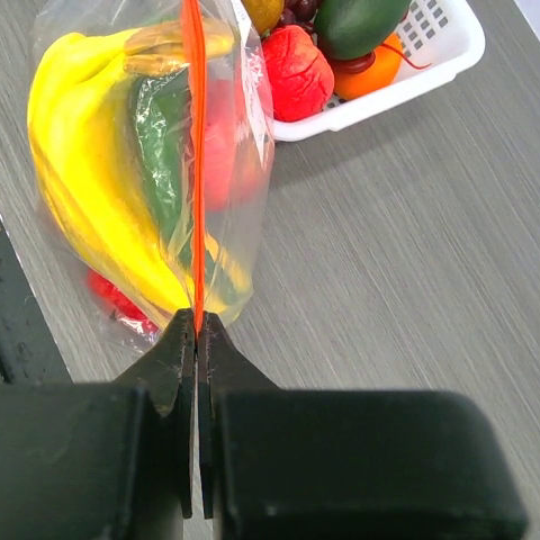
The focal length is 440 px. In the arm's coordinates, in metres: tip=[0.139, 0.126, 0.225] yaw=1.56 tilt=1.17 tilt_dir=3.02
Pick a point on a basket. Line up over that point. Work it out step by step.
Basket: at (441, 33)
Where the gripper would land: (134, 364)
Gap right in the picture ~ 0.259 m
Gap up in the picture ~ 0.305 m
Picture right, in the arm's axes = (cos(yaw), sin(yaw)) = (cos(1.56), sin(1.56)) = (0.011, 1.000)
Picture up, in the arm's axes = (-sin(yaw), cos(yaw)) = (-1.000, 0.011)
Move = gap right * picture right + gap up * picture up = 0.259 * (0.011, 1.000) + 0.305 * (-1.000, 0.011) = (-0.302, 0.262) m
Target = tip + move = (0.139, 0.126) + (-0.302, 0.262) = (-0.163, 0.388) m
Distance to move = sqrt((-0.302)**2 + 0.262**2) = 0.400 m
Lined up to begin with (within 0.02 m)? 0.400 >= 0.02, so no
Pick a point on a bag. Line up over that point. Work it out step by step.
Bag: at (151, 104)
Where the gripper would land: (134, 364)
Gap right in the picture ~ -0.018 m, after correcting for the viewing angle (in raw pixels, the point is right of the landing spot)
Gap up in the picture ~ 0.099 m
Picture right, in the arm's axes = (cos(yaw), sin(yaw)) = (cos(1.56), sin(1.56)) = (0.011, 1.000)
Picture up, in the arm's axes = (-sin(yaw), cos(yaw)) = (-1.000, 0.011)
Move = gap right * picture right + gap up * picture up = -0.018 * (0.011, 1.000) + 0.099 * (-1.000, 0.011) = (-0.099, -0.017) m
Target = tip + move = (0.139, 0.126) + (-0.099, -0.017) = (0.040, 0.109) m
Distance to move = sqrt((-0.099)**2 + (-0.017)**2) = 0.100 m
Lined up to begin with (within 0.02 m)? 0.100 >= 0.02, so no
